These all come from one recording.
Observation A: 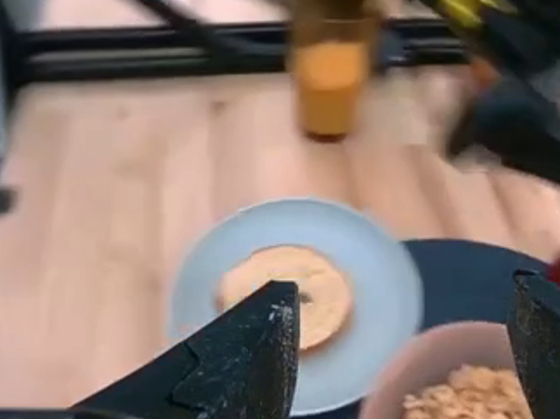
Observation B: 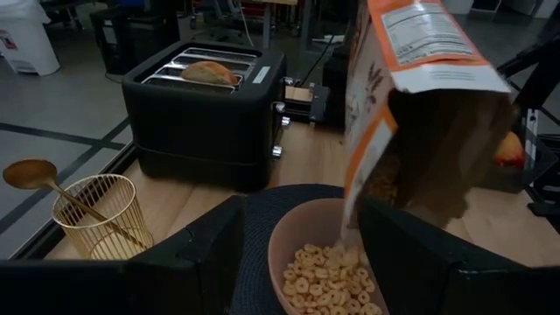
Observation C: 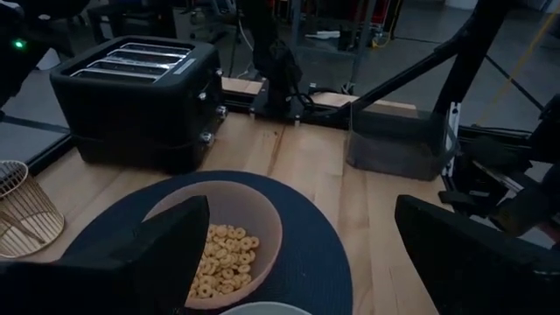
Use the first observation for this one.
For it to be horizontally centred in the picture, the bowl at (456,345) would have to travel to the left.
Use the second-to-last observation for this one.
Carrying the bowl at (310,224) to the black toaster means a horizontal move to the left in the frame.
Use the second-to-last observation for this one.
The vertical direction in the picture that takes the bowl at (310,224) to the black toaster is up.
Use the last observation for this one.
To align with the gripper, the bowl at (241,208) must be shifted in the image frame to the right.
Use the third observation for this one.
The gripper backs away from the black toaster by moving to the right.
